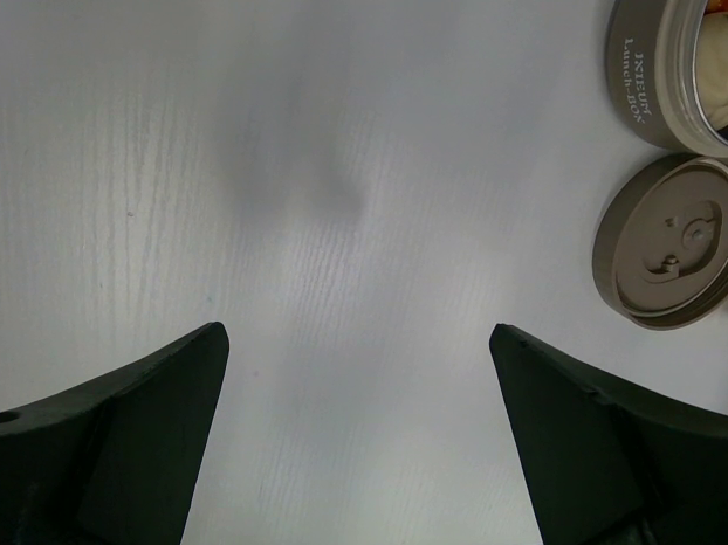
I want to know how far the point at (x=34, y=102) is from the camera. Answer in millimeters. Roughly 193 mm.
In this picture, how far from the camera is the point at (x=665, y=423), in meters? 0.069 m from the camera.
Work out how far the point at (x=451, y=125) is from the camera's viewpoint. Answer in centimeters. It's roughly 23.8 cm from the lens.
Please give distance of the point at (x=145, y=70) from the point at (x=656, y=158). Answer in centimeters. I get 28.4 cm.
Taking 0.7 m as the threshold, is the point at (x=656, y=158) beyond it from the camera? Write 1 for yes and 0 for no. 0
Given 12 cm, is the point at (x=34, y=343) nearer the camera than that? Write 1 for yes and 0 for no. 0
